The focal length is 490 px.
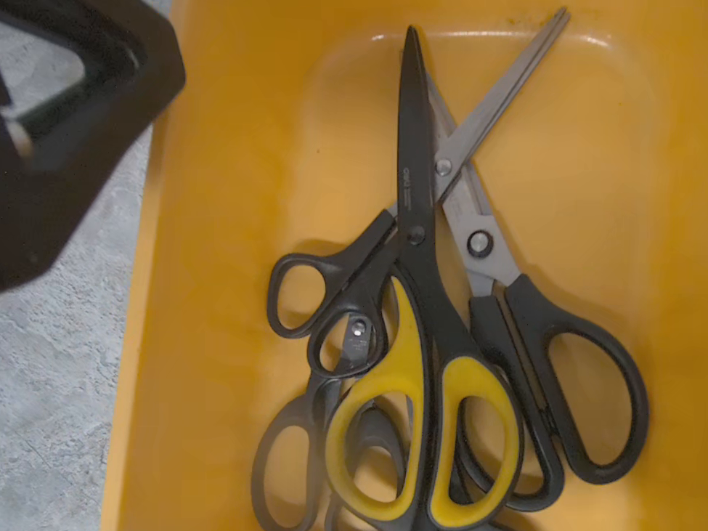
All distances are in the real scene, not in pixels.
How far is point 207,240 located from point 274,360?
2.02 inches

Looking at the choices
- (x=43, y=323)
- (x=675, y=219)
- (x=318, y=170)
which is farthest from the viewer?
(x=43, y=323)

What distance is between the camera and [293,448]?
0.622 feet

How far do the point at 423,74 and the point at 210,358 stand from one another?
122mm

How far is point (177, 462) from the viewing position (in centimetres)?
16.2

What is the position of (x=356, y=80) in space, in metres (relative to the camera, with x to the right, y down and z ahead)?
(0.003, -0.066, 0.211)

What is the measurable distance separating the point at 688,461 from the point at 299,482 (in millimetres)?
137

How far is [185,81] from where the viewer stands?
0.15 metres

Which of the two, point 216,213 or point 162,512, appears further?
point 216,213

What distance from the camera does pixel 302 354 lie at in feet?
0.65

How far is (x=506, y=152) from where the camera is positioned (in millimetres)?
185

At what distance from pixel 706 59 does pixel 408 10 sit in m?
0.10

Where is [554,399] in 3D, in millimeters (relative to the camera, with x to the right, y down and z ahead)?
(67, 42, 151)

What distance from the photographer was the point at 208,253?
0.18 metres

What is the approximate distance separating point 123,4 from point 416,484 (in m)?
0.15

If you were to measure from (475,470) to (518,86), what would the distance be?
0.13m

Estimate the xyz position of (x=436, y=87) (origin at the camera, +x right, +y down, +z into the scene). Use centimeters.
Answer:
(3.3, -6.1, 19.5)

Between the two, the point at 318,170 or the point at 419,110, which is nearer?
the point at 419,110

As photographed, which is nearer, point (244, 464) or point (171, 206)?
point (171, 206)

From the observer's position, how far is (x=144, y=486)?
0.15m

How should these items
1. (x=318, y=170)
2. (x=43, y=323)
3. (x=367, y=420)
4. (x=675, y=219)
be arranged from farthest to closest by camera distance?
(x=43, y=323)
(x=318, y=170)
(x=367, y=420)
(x=675, y=219)

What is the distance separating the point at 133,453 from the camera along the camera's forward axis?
148 millimetres

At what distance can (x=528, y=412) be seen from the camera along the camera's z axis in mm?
155
